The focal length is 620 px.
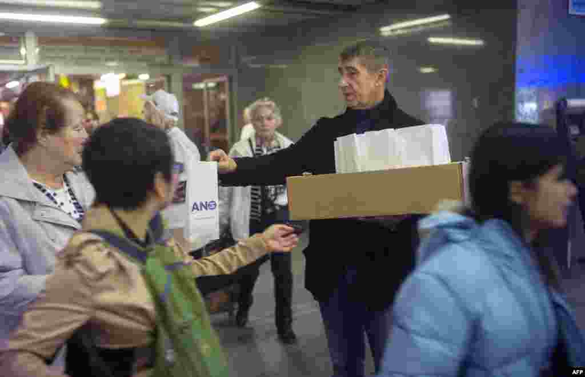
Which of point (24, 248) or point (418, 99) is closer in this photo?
point (24, 248)

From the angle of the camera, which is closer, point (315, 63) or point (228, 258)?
point (228, 258)

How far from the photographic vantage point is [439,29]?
8555mm

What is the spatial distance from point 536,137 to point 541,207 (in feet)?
0.56

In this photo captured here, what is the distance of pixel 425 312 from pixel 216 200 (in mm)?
1625

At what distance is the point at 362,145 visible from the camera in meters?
2.70

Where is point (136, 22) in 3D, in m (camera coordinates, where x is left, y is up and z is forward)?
(2.50, 2.66, 10.02)

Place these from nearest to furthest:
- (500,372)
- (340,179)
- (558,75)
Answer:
(500,372), (340,179), (558,75)

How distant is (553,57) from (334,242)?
20.2ft

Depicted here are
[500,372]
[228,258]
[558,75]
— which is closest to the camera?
[500,372]

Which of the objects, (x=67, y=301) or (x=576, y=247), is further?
(x=576, y=247)

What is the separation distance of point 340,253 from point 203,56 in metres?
9.01

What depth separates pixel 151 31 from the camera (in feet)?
34.9

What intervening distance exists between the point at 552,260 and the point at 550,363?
0.26 meters

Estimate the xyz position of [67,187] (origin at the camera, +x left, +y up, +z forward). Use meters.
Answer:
(0.94, 0.00, 2.61)

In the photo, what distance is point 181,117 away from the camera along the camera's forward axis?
11141mm

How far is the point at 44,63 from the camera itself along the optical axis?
31.3 feet

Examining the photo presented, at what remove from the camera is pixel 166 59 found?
1088 centimetres

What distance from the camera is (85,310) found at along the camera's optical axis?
59.7 inches

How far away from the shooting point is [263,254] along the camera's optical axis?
2.32 metres

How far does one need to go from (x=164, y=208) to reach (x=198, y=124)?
9.92m

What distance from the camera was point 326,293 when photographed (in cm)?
289

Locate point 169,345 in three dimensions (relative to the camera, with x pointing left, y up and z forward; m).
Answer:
(0.32, -0.40, 1.61)
